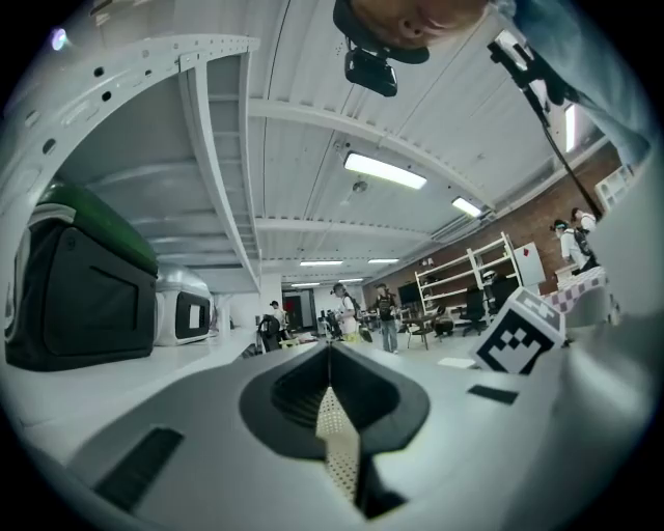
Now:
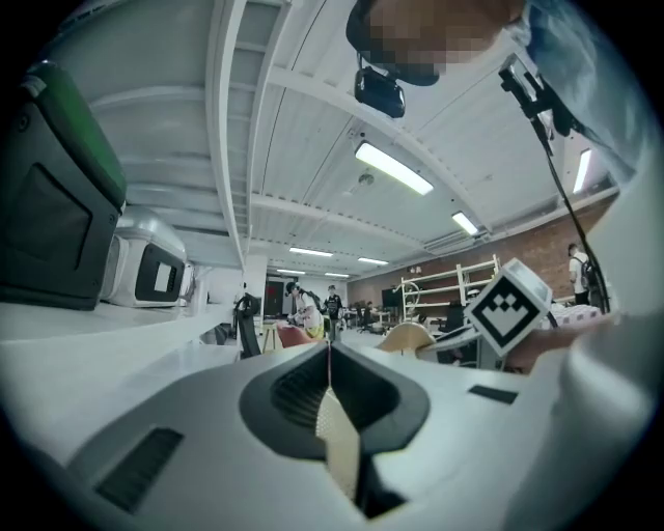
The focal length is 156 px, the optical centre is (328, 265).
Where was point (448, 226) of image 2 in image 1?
[451, 213]
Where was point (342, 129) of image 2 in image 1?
[328, 143]
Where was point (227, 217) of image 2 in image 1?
[238, 251]
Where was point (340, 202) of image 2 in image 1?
[340, 211]
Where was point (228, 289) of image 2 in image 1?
[248, 311]
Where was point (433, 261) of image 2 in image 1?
[443, 250]
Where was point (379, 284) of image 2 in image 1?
[394, 282]
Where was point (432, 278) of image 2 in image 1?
[445, 267]
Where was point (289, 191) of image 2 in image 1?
[290, 210]
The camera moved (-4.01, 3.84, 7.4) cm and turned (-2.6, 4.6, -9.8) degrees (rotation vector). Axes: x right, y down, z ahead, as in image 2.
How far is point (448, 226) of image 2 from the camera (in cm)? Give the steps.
Same point in image 1: (451, 213)
Lens distortion: too large to triangulate
Estimated depth ~ 334.3 cm
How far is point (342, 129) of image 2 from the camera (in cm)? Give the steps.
Same point in image 1: (328, 143)
Lens distortion: too large to triangulate
Estimated depth ~ 140.4 cm
